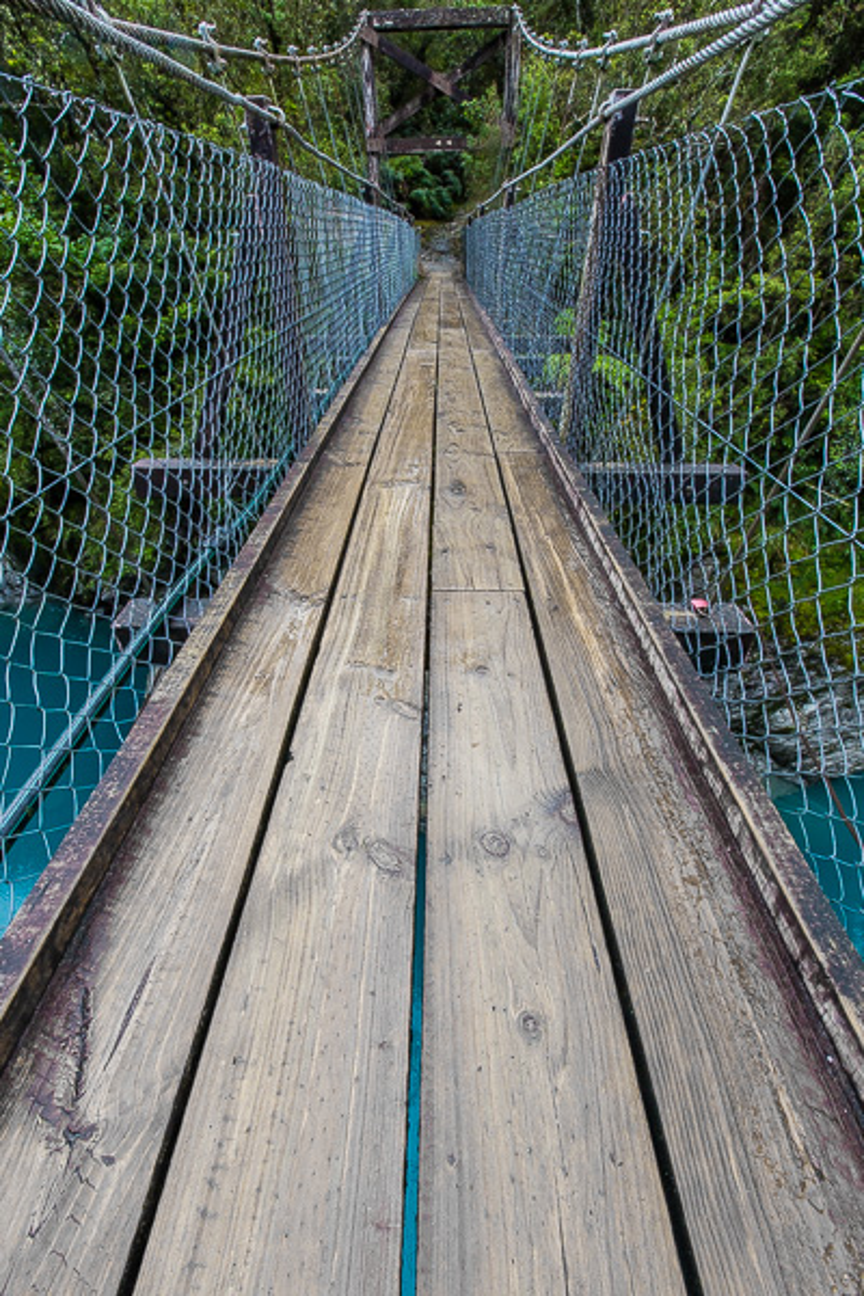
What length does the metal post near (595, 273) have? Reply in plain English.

It's about 1.20 m long.

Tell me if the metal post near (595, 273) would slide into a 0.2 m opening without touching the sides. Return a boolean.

True

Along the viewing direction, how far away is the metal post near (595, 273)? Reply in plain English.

It's roughly 2.40 m from the lens.

